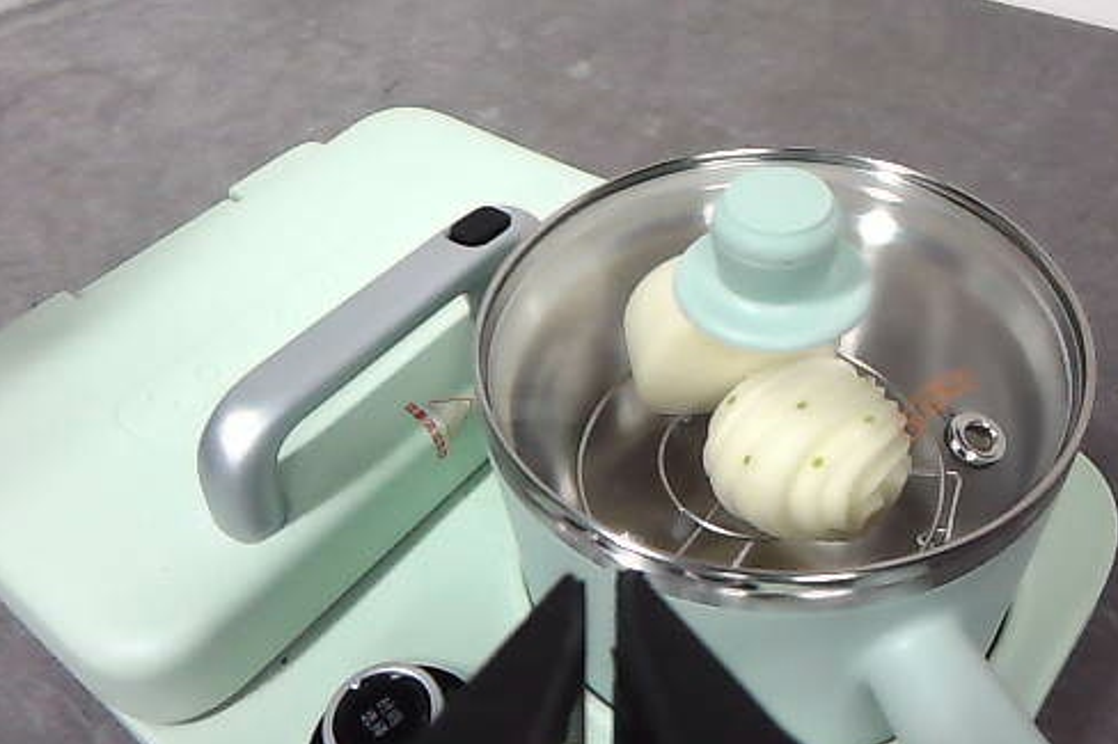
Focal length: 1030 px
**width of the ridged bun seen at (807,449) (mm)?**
54 mm

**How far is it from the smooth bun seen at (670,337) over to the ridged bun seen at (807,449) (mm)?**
58 mm

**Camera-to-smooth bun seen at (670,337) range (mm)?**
307 mm

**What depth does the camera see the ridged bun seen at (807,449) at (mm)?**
271 mm

